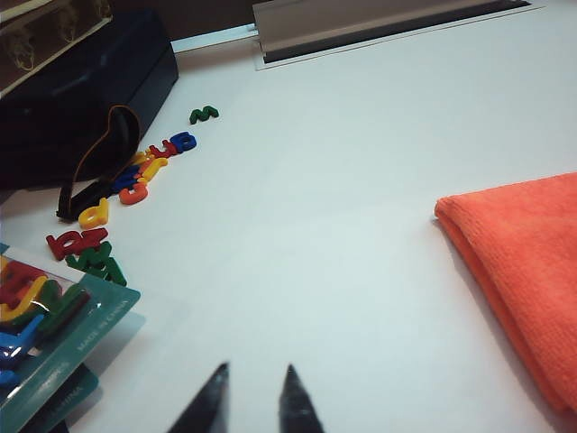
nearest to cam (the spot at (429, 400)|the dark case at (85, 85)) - The spot at (429, 400).
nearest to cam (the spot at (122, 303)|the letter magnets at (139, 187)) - The spot at (122, 303).
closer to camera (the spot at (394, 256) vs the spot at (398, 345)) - The spot at (398, 345).
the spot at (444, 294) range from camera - 9.2 inches.
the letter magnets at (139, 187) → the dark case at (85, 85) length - 4.0 inches.
